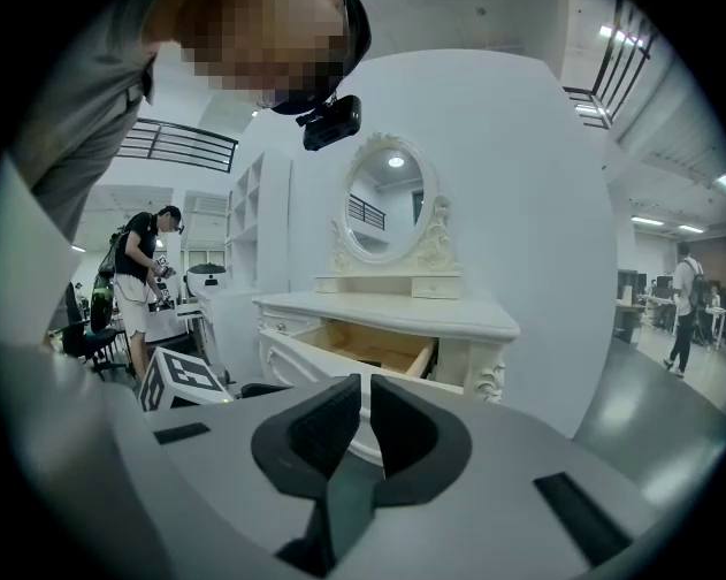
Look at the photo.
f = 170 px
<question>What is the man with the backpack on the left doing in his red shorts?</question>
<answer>His shorts are white; he's handling some equipment.</answer>
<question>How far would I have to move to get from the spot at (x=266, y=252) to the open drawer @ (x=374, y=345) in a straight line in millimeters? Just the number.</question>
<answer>1081</answer>
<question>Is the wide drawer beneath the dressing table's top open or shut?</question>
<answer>It is open.</answer>
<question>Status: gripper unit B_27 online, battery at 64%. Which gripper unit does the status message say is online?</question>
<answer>The status message says gripper unit B_27 is online.</answer>
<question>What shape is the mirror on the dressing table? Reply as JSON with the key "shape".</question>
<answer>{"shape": "oval"}</answer>
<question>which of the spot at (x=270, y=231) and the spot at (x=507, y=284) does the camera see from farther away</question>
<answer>spot at (x=270, y=231)</answer>
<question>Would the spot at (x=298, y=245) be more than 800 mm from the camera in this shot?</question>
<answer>Yes.</answer>
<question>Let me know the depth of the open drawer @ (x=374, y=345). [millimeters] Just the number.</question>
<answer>503</answer>
